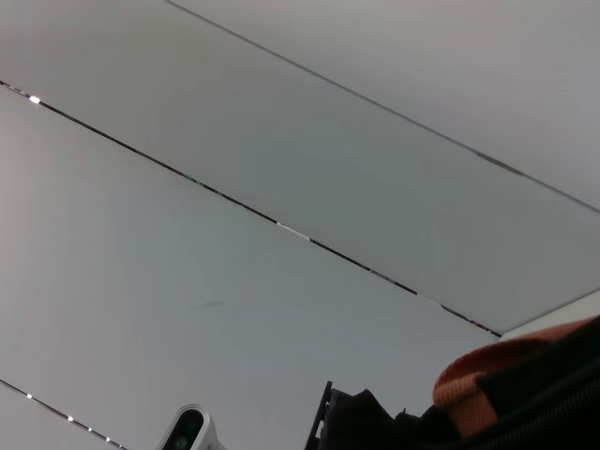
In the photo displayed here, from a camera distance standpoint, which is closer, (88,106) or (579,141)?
(579,141)

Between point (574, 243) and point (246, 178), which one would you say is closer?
point (574, 243)

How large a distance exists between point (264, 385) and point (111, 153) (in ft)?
1.508

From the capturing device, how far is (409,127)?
0.587 metres

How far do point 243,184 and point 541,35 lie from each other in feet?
1.755

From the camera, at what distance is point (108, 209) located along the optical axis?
92.6 cm

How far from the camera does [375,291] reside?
3.062ft

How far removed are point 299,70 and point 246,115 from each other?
0.138 meters

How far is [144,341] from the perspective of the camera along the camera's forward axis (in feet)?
2.842

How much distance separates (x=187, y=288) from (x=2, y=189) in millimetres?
337

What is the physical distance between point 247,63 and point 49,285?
1.634ft

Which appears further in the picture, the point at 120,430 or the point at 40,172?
the point at 40,172

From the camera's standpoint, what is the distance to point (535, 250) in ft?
2.213

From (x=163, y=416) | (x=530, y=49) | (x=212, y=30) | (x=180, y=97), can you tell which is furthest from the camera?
(x=163, y=416)

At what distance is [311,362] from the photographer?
2.904 feet

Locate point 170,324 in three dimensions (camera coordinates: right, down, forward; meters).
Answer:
(-0.210, 0.152, 0.879)

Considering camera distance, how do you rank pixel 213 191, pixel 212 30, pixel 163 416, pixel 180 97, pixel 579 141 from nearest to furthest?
pixel 579 141 → pixel 212 30 → pixel 180 97 → pixel 163 416 → pixel 213 191

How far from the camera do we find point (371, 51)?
0.519 metres

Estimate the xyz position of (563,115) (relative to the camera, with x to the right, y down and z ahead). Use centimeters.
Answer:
(21.8, -9.4, 48.5)

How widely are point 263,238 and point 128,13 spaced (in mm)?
416

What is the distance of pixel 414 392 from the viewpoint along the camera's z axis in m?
0.891

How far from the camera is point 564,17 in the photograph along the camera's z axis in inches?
16.12

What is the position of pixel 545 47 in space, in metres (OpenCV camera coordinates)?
(0.182, -0.137, 0.438)
